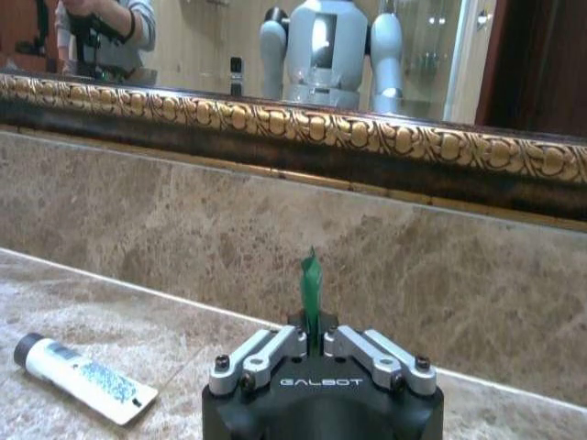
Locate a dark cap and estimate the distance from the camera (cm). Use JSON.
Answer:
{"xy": [27, 348], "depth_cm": 23.3}

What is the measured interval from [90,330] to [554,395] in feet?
1.47

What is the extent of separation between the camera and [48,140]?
1.205 ft

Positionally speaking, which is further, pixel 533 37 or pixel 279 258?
pixel 533 37

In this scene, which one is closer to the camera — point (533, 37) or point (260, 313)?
point (260, 313)

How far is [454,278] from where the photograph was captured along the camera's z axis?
0.28 metres

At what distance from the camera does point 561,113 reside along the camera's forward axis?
38.79 inches

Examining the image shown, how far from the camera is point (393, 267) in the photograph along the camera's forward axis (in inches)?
11.68

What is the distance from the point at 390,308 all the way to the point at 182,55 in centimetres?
255.1

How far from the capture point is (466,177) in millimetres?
268

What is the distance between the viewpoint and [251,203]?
320 millimetres

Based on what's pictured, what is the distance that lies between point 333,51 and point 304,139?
0.85 metres

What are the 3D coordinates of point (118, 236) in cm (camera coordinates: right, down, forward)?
(-21.7, 1.1, 36.5)

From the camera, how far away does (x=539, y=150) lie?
0.798ft

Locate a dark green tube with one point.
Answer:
(310,285)

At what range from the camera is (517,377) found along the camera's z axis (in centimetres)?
28.5

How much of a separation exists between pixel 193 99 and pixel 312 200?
5.63 inches

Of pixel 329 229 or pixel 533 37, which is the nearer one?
pixel 329 229

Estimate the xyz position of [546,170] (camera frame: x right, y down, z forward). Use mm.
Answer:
(205, -34, 245)
